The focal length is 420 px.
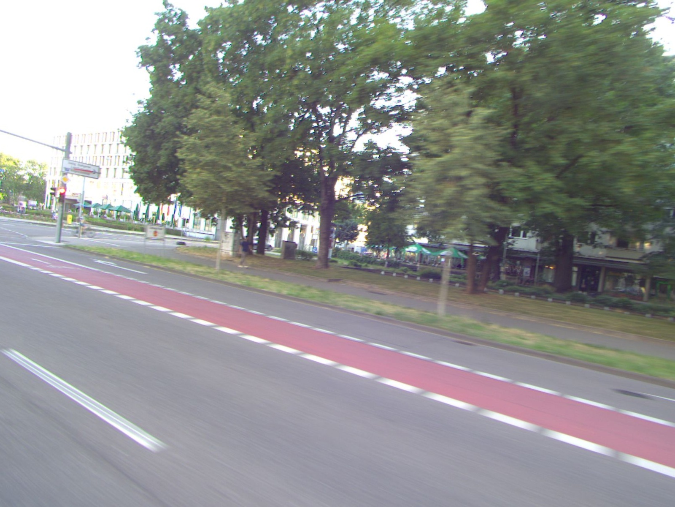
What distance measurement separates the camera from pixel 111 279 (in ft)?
40.7

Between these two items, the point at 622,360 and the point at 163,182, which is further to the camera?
the point at 163,182

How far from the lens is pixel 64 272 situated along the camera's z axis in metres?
12.8

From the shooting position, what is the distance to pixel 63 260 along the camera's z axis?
16.3 metres

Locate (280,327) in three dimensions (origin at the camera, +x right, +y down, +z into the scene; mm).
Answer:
(-1148, 1438, 8503)

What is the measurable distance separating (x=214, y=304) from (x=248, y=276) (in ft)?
26.2

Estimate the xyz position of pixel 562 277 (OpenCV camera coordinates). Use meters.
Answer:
(18.80, 1.93, 33.53)

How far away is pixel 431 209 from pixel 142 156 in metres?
19.6

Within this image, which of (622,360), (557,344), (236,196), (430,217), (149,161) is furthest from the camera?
(149,161)

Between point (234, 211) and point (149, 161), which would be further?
point (149, 161)

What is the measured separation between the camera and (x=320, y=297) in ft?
46.7

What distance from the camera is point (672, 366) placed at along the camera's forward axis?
8881mm

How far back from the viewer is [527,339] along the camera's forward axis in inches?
419

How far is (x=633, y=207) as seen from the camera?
16711 millimetres

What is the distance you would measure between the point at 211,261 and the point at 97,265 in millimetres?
8742

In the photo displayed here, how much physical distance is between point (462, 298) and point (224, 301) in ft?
33.5

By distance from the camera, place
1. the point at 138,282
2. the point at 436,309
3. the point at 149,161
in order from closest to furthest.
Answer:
the point at 138,282
the point at 436,309
the point at 149,161

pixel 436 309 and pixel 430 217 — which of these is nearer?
pixel 430 217

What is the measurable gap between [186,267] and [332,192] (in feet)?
28.0

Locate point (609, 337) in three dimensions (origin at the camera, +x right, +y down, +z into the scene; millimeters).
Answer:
(8455, 2520, 12343)

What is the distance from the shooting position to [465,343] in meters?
9.75

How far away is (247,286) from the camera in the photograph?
49.0ft

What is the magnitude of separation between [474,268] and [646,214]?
23.5ft
